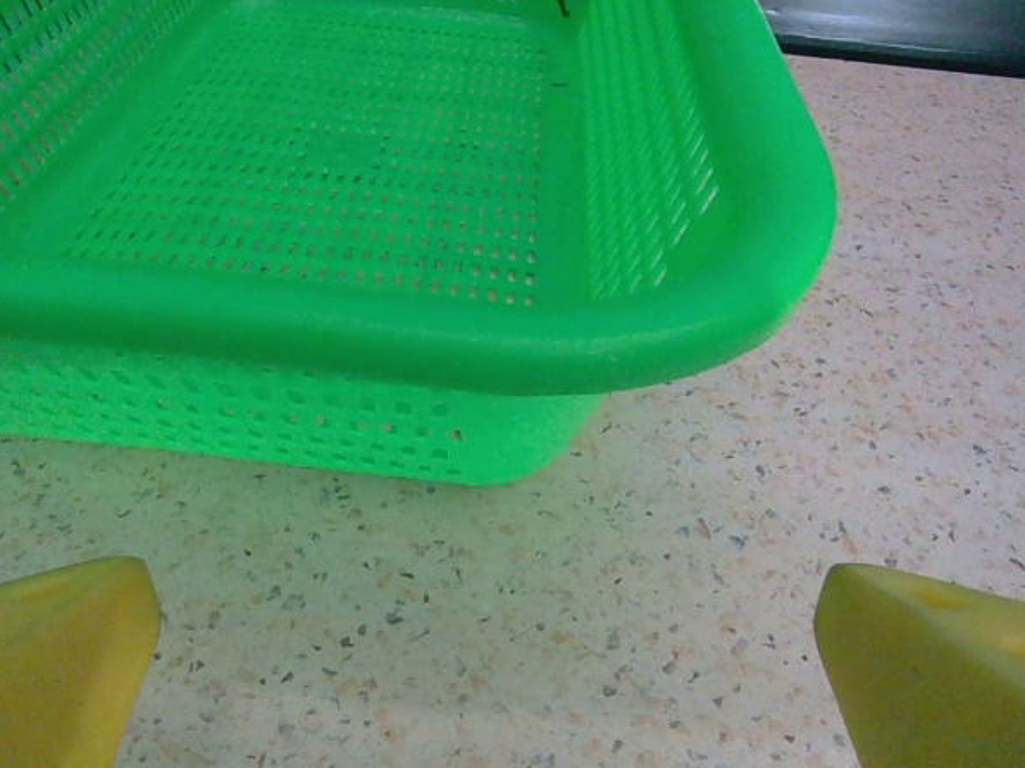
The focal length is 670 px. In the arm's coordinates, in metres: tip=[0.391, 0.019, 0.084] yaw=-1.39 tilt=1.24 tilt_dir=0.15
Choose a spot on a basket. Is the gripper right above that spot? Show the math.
Basket: pixel (440, 329)
Going straight down, the gripper lands at: (457, 740)
Offset right in the image ≈ -0.008 m
Offset up in the image ≈ 0.027 m
Image right, in the arm's axes = (cos(yaw), sin(yaw)) = (cos(-1.39), sin(-1.39)) = (0.180, -0.984)
Image up, in the arm's axes = (-sin(yaw), cos(yaw)) = (0.984, 0.180)
Move = offset right × image right + offset up × image up = -0.008 × (0.180, -0.984) + 0.027 × (0.984, 0.180) = (0.025, 0.013) m
Target = tip + move = (0.391, 0.019) + (0.025, 0.013) = (0.416, 0.032) m
Distance to move = √(0.025² + 0.013²) = 0.028 m
Lined up (within 0.02 m)? 0.028 ≥ 0.02, so no
